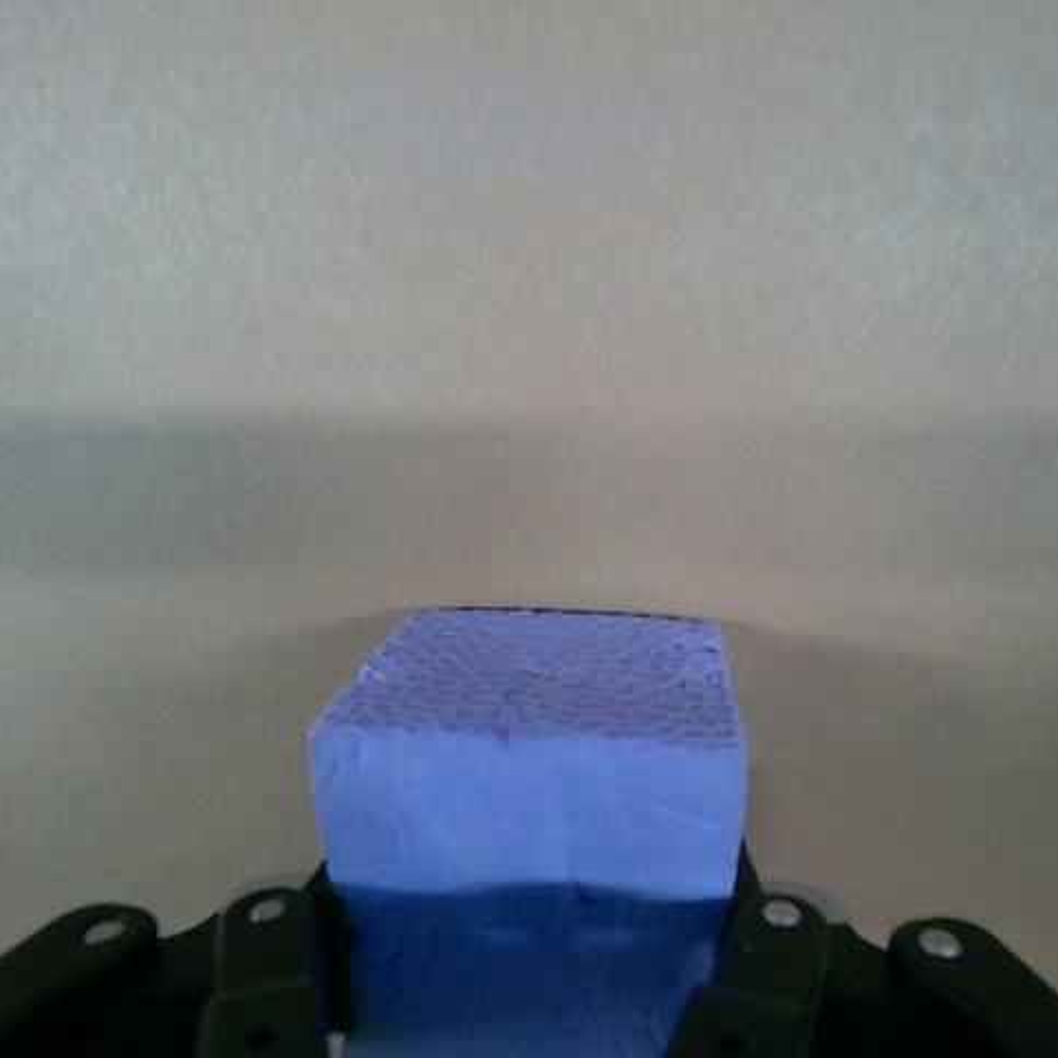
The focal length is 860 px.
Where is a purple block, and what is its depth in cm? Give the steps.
Position in the image: (532, 772)
Endpoints: (322, 833), (741, 833)
Size in the image = 741 - 322 = 419 px
True size ≈ 5.6 cm
Depth = focal length · true size / size in the image = 860 · 5.6 / 419 = 11.5 cm
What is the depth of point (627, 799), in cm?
11.1
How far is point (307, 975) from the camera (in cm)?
9.6
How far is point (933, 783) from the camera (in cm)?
17.5
